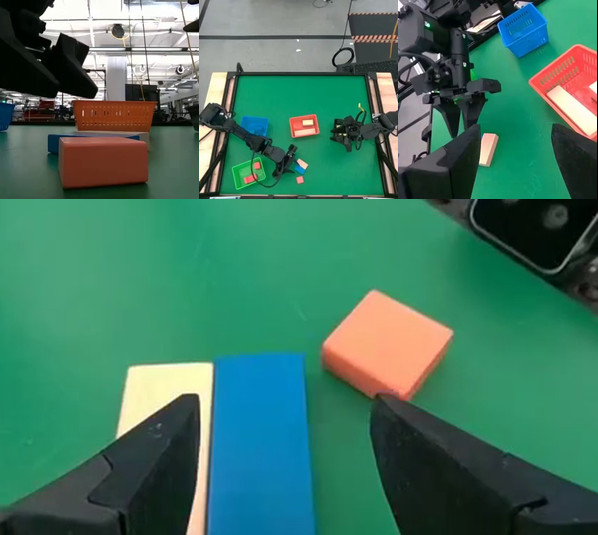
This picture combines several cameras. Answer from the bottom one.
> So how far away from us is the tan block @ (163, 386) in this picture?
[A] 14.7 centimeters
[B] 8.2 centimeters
A
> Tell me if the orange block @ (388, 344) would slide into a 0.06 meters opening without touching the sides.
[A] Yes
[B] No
A
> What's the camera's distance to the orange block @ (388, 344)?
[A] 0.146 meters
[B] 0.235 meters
A
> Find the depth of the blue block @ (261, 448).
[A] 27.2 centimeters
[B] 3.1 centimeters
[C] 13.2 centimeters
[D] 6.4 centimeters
C
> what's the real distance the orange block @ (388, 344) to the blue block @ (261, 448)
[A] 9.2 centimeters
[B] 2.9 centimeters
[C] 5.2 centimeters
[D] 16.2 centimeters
C
